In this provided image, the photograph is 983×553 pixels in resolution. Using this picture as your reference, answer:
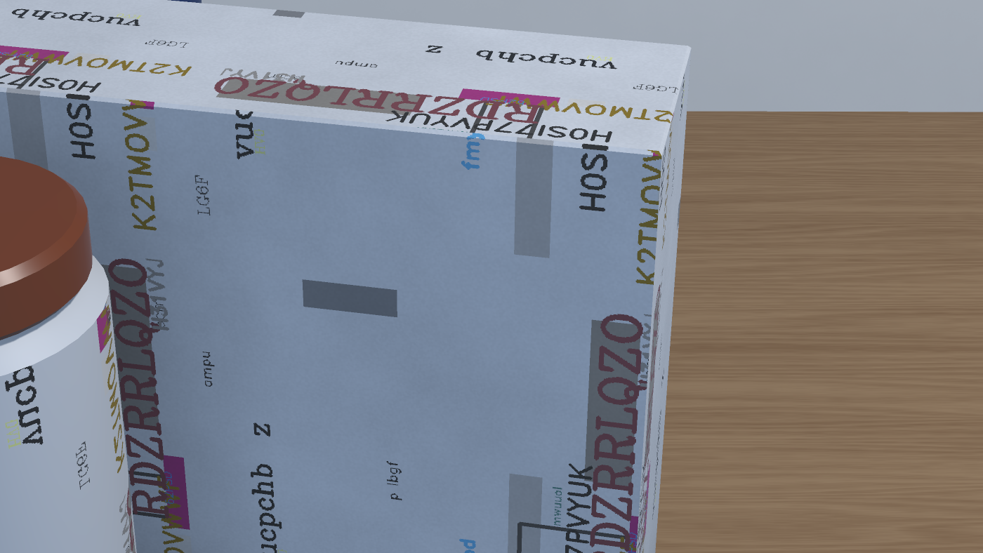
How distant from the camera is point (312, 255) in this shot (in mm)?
425

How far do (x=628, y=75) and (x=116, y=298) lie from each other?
0.13 meters

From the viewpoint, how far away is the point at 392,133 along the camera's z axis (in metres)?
0.41

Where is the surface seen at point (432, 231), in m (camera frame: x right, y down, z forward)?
(-0.013, -0.010, 0.415)

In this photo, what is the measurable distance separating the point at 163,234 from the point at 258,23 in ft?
0.20

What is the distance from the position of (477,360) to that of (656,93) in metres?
0.07

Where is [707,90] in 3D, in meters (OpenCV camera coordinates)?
(0.109, -0.094, 0.933)

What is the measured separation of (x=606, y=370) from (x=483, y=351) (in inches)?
1.13

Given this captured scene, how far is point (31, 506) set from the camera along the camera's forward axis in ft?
1.26

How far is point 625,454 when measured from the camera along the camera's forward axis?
1.426 feet

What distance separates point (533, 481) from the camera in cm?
44.4

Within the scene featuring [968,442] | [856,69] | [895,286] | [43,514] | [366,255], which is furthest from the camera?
[856,69]

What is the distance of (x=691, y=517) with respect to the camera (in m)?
0.54

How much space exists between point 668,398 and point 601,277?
188mm

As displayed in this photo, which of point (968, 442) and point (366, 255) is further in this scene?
point (968, 442)

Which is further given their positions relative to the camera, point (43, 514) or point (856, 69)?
point (856, 69)

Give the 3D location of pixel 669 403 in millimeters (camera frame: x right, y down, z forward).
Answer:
(57, 41, 591)

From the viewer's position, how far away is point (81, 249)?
38.1 cm

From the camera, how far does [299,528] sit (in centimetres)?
46.5

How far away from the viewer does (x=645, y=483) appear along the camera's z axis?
45.4cm

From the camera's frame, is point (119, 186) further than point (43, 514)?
Yes

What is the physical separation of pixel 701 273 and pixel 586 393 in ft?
0.80

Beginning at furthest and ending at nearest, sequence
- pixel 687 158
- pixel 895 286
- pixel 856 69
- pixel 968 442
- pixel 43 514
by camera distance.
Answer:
pixel 856 69, pixel 687 158, pixel 895 286, pixel 968 442, pixel 43 514
